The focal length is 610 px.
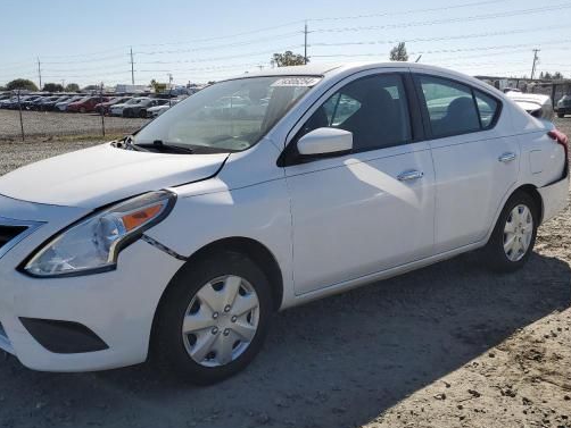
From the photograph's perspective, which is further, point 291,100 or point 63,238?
point 291,100

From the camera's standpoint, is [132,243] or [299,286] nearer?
[132,243]

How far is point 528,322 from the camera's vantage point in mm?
4077

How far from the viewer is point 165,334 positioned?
9.70 ft

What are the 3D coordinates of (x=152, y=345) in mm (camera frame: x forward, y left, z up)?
(3007, 662, -659)

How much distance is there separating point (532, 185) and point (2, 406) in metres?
4.08

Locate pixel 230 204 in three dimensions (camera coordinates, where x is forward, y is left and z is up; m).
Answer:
(3.10, 0.28, 0.05)

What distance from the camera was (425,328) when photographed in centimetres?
400

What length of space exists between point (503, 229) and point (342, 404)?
93.7 inches

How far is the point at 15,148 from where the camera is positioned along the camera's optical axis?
16833mm

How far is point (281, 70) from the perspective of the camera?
4.24 metres

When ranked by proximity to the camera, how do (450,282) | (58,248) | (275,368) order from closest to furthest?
(58,248)
(275,368)
(450,282)

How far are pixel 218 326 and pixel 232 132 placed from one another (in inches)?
47.3

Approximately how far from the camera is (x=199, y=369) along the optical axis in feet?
10.2

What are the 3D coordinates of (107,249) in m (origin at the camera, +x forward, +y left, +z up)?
(2.78, 0.82, -0.16)

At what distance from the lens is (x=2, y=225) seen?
2944 millimetres

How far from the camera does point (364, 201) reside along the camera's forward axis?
3.67 m

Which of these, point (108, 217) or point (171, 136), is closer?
point (108, 217)

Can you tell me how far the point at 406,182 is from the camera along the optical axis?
12.8ft

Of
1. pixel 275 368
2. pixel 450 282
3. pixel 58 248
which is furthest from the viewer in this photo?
pixel 450 282

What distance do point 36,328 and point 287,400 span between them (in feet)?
4.19

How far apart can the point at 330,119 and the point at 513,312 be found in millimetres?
1890

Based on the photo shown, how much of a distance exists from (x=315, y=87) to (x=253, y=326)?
1.48 metres
